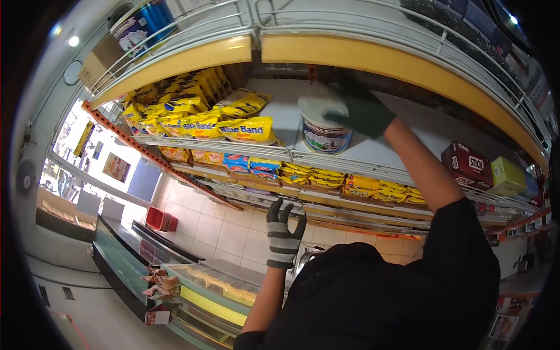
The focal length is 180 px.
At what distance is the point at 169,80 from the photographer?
0.587 meters

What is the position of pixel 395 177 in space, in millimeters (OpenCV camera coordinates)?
(315, -4, 467)

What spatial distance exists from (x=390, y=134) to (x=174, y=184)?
314.1 cm

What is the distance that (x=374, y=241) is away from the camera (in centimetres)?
189.3

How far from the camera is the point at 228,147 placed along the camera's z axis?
56.3 cm

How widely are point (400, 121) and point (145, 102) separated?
0.993m

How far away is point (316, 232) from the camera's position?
79.59 inches

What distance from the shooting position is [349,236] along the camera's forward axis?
197.5cm

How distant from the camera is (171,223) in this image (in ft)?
7.125

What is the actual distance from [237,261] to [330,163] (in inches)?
78.66

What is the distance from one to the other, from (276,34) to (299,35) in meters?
0.029

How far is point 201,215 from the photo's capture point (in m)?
2.319

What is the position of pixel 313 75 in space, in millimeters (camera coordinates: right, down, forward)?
(97, -414, 626)

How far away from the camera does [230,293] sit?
1224 mm

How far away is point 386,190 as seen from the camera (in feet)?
2.132

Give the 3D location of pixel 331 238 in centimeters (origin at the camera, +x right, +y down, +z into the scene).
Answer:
(49.6, 70.4, 199.1)
